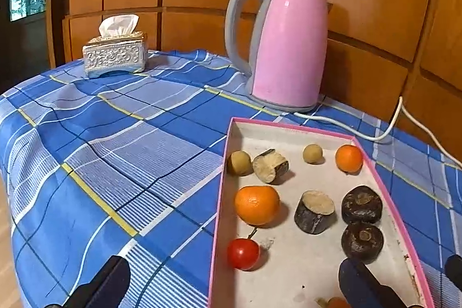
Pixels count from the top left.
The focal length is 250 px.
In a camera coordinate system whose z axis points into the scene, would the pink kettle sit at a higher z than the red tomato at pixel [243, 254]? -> Yes.
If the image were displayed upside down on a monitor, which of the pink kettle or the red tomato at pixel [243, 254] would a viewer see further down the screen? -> The pink kettle.
